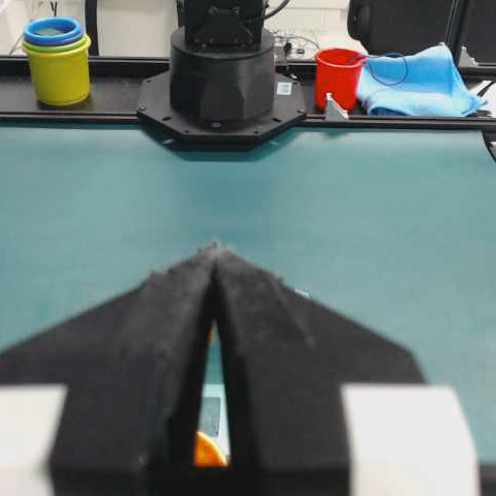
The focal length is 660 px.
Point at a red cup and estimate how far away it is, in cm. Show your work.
Pixel: (339, 76)
Edge pixels: (315, 78), (358, 80)
Size in the image = sqrt((358 - 315)^2 + (80 - 78)^2) = 43 px
Physical size ≈ 4.7 cm
Distance from the camera = focal length * physical size / size in the image = 660 * 4.7 / 43 = 72.1 cm
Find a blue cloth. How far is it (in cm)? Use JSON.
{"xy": [416, 83], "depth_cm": 78.6}
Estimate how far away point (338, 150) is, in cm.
68.9
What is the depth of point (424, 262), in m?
0.528
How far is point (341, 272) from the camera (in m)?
0.518
